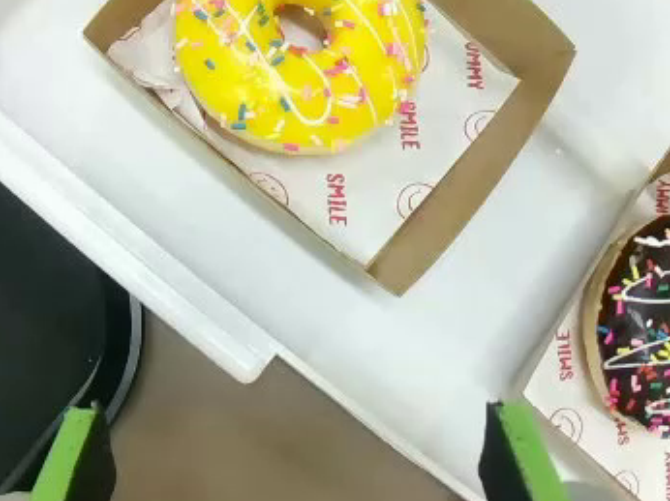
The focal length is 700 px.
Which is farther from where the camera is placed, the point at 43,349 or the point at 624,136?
the point at 624,136

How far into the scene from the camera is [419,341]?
265 mm

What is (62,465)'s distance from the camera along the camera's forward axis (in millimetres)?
109

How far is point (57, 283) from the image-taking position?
0.784 ft

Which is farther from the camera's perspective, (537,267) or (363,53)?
(537,267)

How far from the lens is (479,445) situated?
0.868 feet

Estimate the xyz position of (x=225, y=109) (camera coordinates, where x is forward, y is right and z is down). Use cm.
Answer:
(22.9, -3.6, -4.7)

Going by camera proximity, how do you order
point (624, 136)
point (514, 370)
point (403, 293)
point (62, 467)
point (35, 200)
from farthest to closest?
point (624, 136) → point (514, 370) → point (403, 293) → point (35, 200) → point (62, 467)

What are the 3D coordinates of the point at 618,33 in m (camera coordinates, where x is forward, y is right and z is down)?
(0.309, 0.140, -0.102)

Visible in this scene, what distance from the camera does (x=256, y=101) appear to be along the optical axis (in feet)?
0.749

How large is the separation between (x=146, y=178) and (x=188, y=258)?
3.3 cm

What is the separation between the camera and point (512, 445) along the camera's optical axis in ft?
0.388

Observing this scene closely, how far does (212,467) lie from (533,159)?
7.08 inches

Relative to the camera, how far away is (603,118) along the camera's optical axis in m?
0.300

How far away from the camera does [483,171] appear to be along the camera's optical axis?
0.256 meters

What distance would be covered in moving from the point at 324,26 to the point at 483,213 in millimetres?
98

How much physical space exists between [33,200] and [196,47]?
7.6 centimetres

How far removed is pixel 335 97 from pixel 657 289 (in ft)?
0.474

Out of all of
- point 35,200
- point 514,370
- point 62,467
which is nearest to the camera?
point 62,467

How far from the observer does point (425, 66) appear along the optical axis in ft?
0.913

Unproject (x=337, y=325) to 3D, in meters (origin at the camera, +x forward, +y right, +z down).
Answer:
(0.257, 0.001, 0.028)

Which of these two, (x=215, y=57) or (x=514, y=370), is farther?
(x=514, y=370)

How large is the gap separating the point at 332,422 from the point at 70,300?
0.107m
